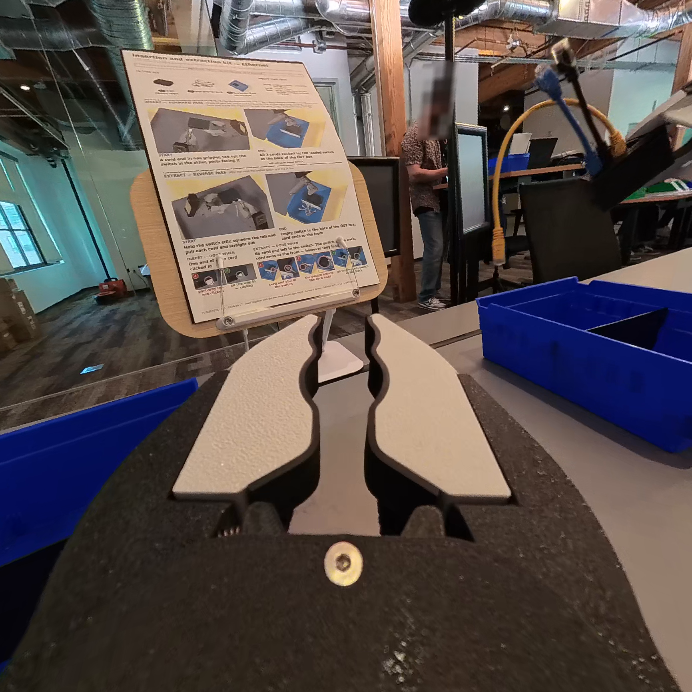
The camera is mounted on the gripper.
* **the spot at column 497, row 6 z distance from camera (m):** 3.213
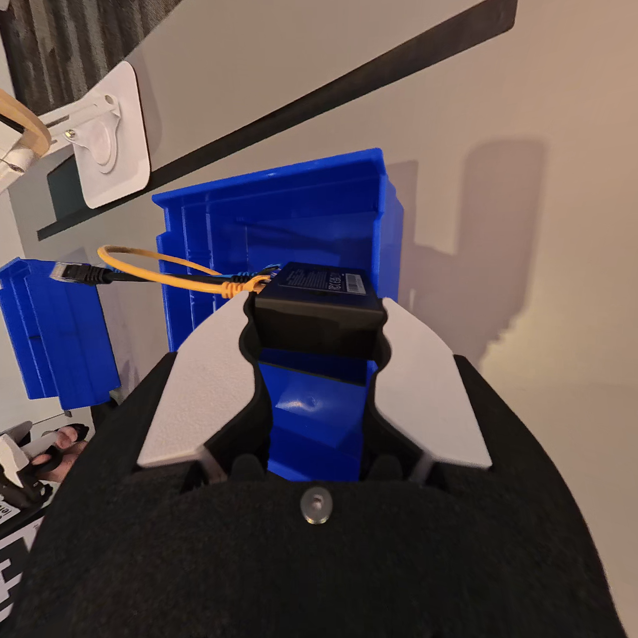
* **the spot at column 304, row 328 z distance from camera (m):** 0.113
